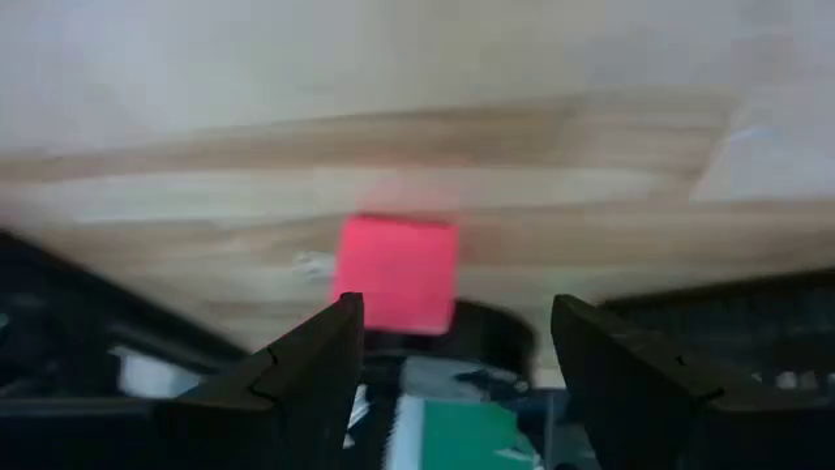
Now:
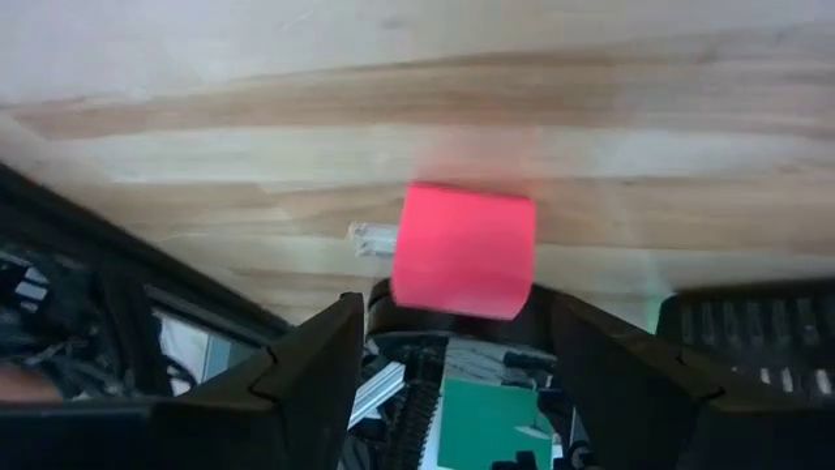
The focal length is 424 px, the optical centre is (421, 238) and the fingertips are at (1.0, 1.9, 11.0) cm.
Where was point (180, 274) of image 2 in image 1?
[141, 309]
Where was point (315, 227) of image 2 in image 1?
[263, 258]
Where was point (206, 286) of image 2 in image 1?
[166, 320]
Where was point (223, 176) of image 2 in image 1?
[179, 215]
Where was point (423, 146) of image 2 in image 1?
[362, 184]
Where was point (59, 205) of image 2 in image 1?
[18, 246]
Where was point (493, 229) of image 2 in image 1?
[420, 253]
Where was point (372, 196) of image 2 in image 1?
[315, 228]
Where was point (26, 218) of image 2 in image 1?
out of view
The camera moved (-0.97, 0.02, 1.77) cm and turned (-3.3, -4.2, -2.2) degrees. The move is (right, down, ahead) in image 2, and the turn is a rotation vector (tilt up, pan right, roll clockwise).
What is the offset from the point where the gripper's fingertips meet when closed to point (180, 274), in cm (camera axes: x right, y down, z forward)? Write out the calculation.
Same point in image 1: (141, 309)
Lens distortion: small
Without the rotation = (141, 309) rotated by (3.3, 4.2, 2.2) degrees = (183, 272)
Shift in x = 183 - 180 = 3 px, too small to triangulate
Estimated depth ~ 25.1 cm
Right of the camera = (x - centre x) * depth / focal length = (180 - 421) * 25.1 / 424 = -14.3 cm
Down from the camera = (y - centre y) * depth / focal length = (274 - 238) * 25.1 / 424 = 2.1 cm
From the fingertips = (right, down, depth) - fingertips = (-14.3, 2.1, 25.1) - (1.0, 1.9, 11.0) = (-15.3, 0.2, 14.1) cm
Is that point where the fingertips would close? no
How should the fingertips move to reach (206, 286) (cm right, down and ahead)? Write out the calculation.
Same point in image 1: (166, 320)
Lens distortion: small
Without the rotation = (166, 320) rotated by (3.3, 4.2, 2.2) degrees = (206, 283)
Shift in y = 283 - 286 = -3 px, too small to triangulate
Estimated depth ~ 26.9 cm
Right of the camera = (x - centre x) * depth / focal length = (206 - 421) * 26.9 / 424 = -13.6 cm
Down from the camera = (y - centre y) * depth / focal length = (286 - 238) * 26.9 / 424 = 3.0 cm
From the fingertips = (right, down, depth) - fingertips = (-13.6, 3.0, 26.9) - (1.0, 1.9, 11.0) = (-14.6, 1.1, 15.9) cm
Is that point where the fingertips would close? no
